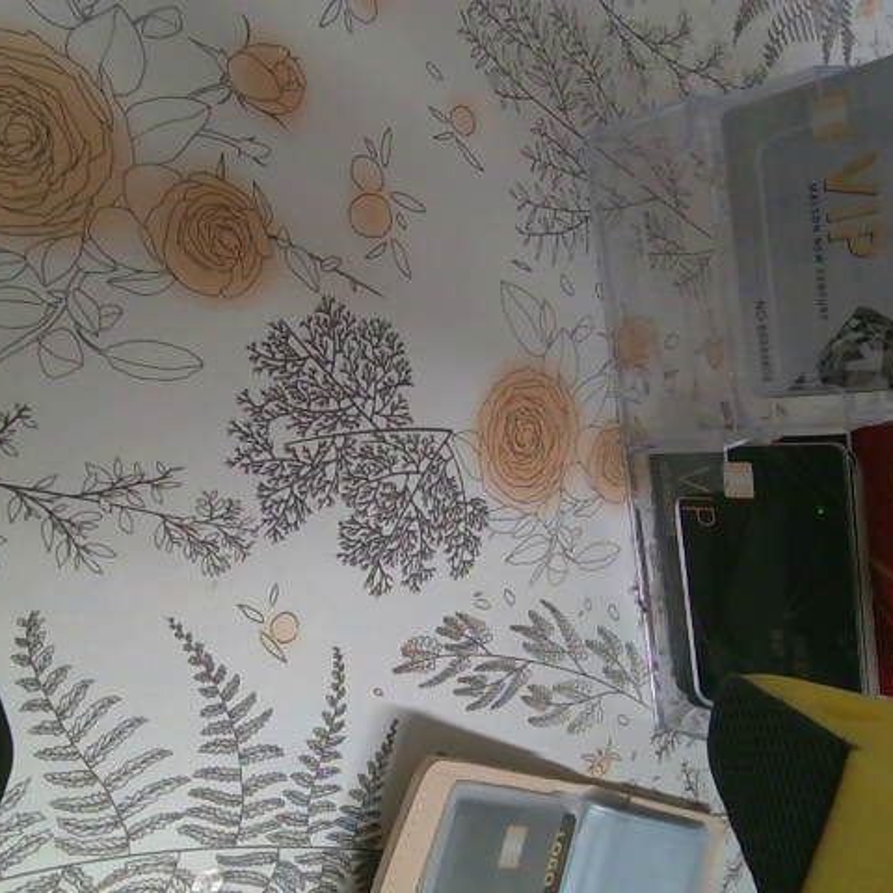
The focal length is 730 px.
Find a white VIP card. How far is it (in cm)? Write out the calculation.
Pixel: (830, 153)
Endpoints: (825, 76), (846, 390)
Span in the image = √((846 - 825)² + (390 - 76)²) = 315 px
Actual span ≈ 8.9 cm
Distance from the camera = focal length · actual span / span in the image = 730 · 8.9 / 315 = 20.6 cm
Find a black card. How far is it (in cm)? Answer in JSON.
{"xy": [773, 568], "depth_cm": 22.2}
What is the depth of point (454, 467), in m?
0.196
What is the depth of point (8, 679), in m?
0.139
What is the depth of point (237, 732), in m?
0.164
